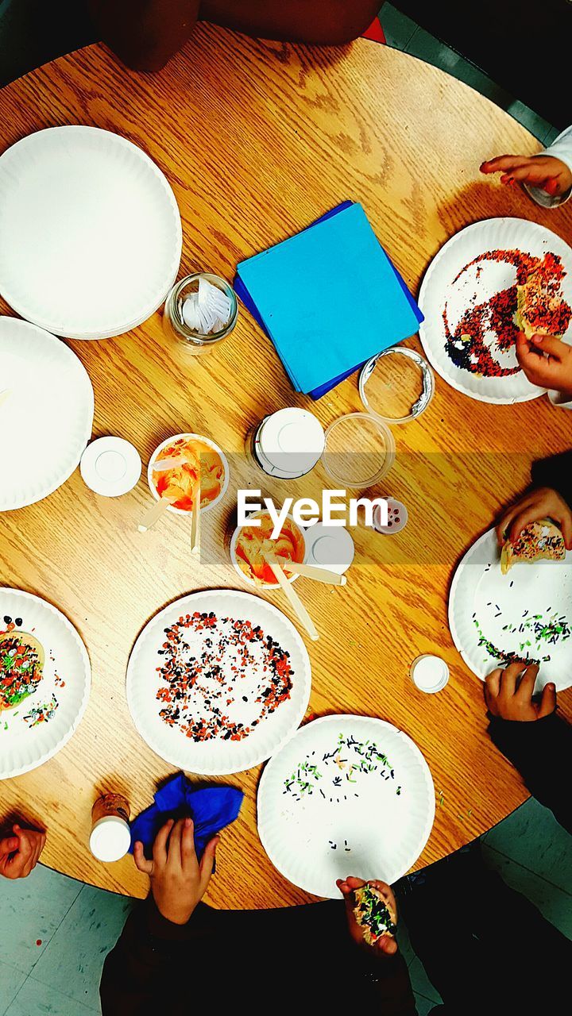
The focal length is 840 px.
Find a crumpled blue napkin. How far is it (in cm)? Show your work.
Pixel: (187, 806)
Edge pixels: (131, 826), (243, 797)
Span in pixels = sqrt((243 - 131)^2 + (826 - 797)^2) = 116 px
Real span ≈ 14.4 cm
Depth = focal length * real span / span in pixels = 840 * 14.4 / 116 = 104.3 cm
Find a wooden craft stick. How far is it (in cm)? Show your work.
Pixel: (292, 598)
Edge pixels: (267, 554), (317, 638)
Span in pixels = sqrt((317 - 267)^2 + (638 - 554)^2) = 98 px
Real span ≈ 11.2 cm
Depth = focal length * real span / span in pixels = 840 * 11.2 / 98 = 96.0 cm
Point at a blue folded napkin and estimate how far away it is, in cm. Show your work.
Pixel: (328, 298)
Edge pixels: (319, 396), (332, 209)
Span in pixels = sqrt((332 - 319)^2 + (396 - 209)^2) = 187 px
Real span ≈ 22.9 cm
Depth = focal length * real span / span in pixels = 840 * 22.9 / 187 = 102.9 cm
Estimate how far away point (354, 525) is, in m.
1.063
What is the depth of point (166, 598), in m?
1.034
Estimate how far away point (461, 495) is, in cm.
108.6
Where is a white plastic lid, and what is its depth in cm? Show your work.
Pixel: (290, 442)
Edge pixels: (272, 475), (308, 413)
Span in pixels = sqrt((308 - 272)^2 + (475 - 413)^2) = 72 px
Real span ≈ 8.4 cm
Depth = focal length * real span / span in pixels = 840 * 8.4 / 72 = 98.0 cm
